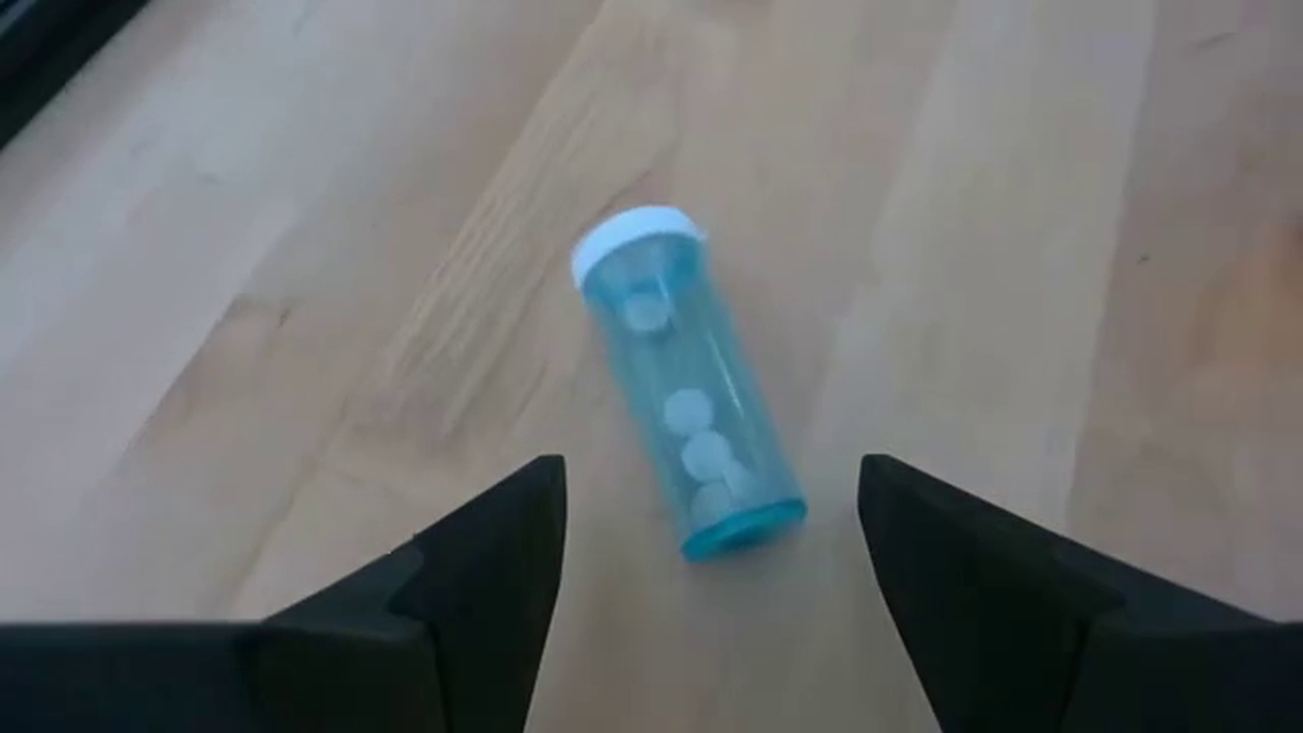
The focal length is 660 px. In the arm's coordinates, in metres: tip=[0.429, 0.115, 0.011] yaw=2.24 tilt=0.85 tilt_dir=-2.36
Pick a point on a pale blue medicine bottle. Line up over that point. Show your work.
Pale blue medicine bottle: pixel (689, 430)
Going straight down, the gripper lands at: (718, 487)
Offset right in the image: about -0.004 m
Offset up in the image: about 0.010 m
Image right, in the arm's axes = (cos(yaw), sin(yaw)) = (cos(2.24), sin(2.24)) = (-0.620, 0.784)
Image up, in the arm's axes = (-sin(yaw), cos(yaw)) = (-0.784, -0.620)
Move = offset right * image right + offset up * image up = -0.004 * (-0.620, 0.784) + 0.010 * (-0.784, -0.620) = (-0.005, -0.009) m
Target = tip + move = (0.429, 0.115) + (-0.005, -0.009) = (0.424, 0.106) m
Distance to move = sqrt((-0.005)^2 + (-0.009)^2) = 0.010 m
Lined up before the move (within 0.02 m)? 0.010 < 0.02, so yes
